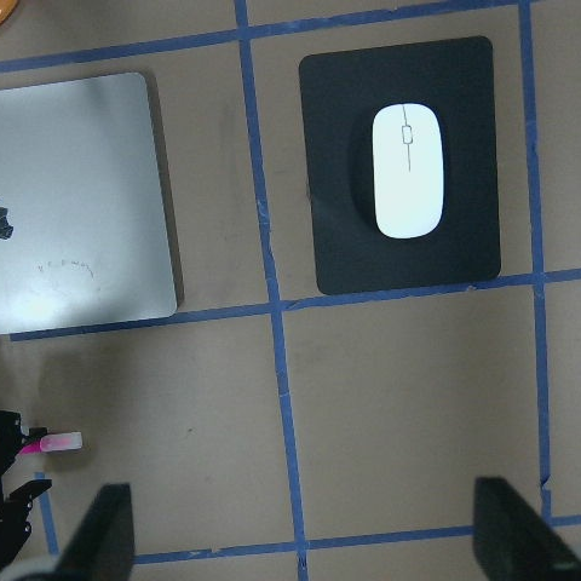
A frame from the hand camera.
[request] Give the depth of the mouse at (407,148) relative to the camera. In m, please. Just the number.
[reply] 0.468
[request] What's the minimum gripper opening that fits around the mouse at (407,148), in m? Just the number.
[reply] 0.058
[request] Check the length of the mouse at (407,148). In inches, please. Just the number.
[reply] 4.5
